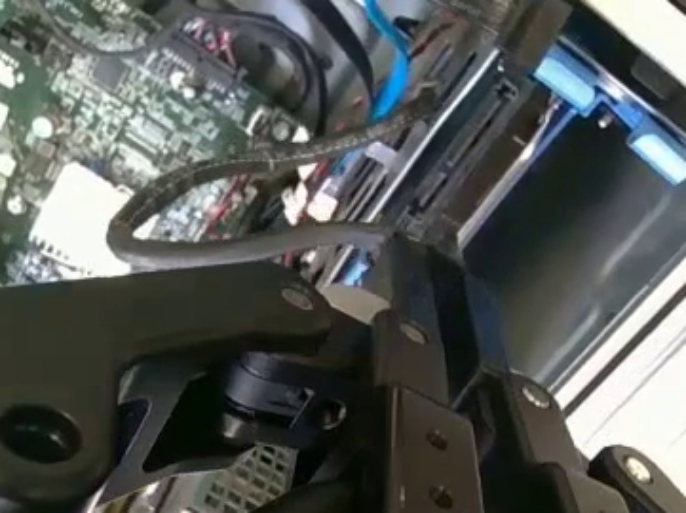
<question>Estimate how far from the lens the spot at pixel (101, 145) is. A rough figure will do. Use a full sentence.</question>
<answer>In camera coordinates, the spot at pixel (101, 145) has a depth of 34 centimetres.</answer>
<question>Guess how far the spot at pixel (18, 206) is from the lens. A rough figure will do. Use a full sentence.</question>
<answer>The z-distance from the camera to the spot at pixel (18, 206) is 36 centimetres.</answer>
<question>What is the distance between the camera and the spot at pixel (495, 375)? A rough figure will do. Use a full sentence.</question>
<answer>In camera coordinates, the spot at pixel (495, 375) has a depth of 13 centimetres.</answer>
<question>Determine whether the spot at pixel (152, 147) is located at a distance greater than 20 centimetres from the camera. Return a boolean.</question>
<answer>True</answer>
